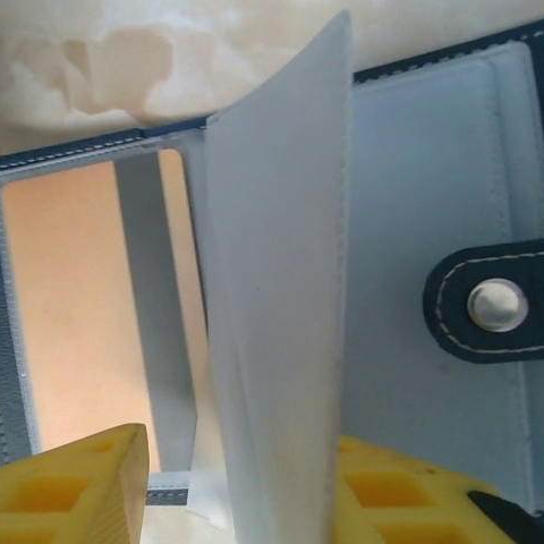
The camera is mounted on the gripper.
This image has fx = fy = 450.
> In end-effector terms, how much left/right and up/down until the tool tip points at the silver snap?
Right 50 millimeters, up 34 millimeters
